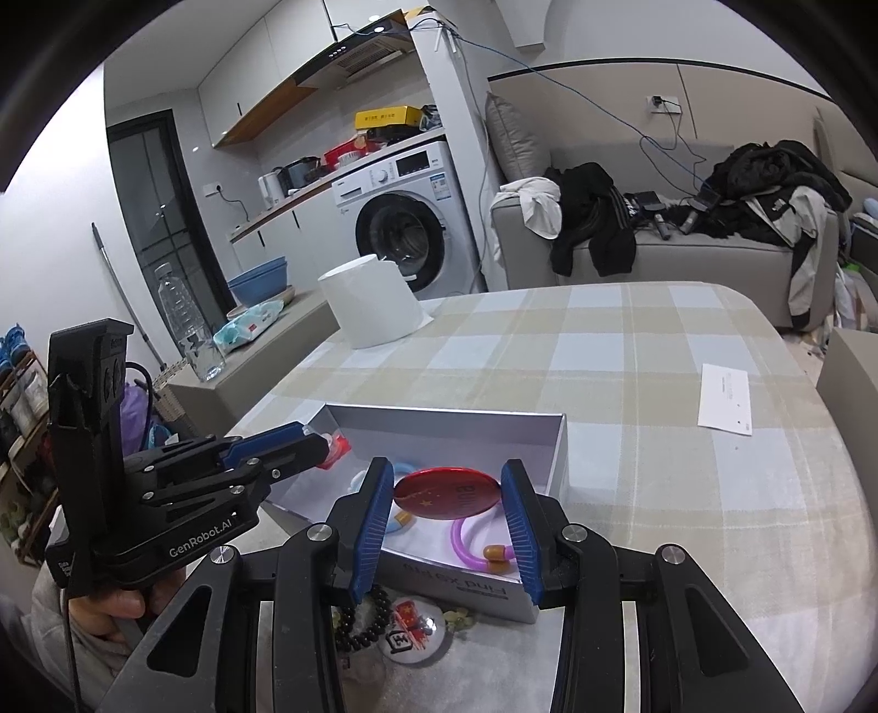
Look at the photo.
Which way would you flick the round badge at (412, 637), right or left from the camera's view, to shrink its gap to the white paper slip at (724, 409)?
Right.
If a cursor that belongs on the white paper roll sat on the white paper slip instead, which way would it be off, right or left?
Right.
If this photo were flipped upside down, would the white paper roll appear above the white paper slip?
No.
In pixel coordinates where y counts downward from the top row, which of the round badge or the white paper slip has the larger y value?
The round badge.
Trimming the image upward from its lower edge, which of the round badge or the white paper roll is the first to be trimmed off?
The round badge.
